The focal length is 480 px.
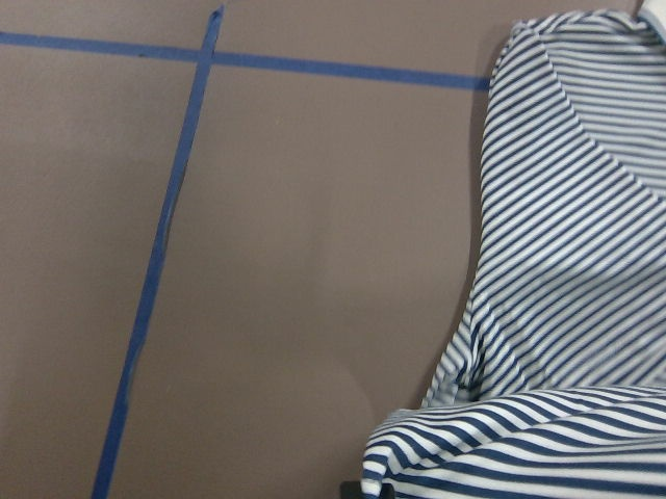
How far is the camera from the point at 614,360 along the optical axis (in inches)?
10.84

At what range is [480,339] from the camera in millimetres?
283

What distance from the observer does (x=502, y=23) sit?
1.080ft

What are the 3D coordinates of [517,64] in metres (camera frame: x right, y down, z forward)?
(0.120, -0.123, 0.316)

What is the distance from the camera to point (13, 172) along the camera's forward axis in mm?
339

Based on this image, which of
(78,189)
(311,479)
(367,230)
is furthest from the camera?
(78,189)

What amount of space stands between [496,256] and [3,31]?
395mm

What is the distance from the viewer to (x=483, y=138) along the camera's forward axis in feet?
1.020

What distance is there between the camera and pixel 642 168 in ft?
0.975

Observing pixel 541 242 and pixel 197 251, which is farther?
pixel 197 251

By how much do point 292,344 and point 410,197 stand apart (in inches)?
4.68

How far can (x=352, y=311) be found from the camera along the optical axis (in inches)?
11.68

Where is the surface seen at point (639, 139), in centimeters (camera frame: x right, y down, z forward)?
(19.1, -7.0, 30.1)

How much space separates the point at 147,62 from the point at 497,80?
0.245m

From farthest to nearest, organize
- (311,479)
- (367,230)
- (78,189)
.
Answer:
(78,189) → (367,230) → (311,479)

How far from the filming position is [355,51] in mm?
335

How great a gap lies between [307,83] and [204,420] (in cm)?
22.9

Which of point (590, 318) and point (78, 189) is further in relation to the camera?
point (78, 189)

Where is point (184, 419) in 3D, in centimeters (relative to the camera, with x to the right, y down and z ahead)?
(-9.0, 10.1, 29.2)

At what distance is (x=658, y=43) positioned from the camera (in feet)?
1.023

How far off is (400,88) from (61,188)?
24.1 cm

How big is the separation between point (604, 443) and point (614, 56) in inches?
9.43

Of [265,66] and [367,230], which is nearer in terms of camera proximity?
[367,230]
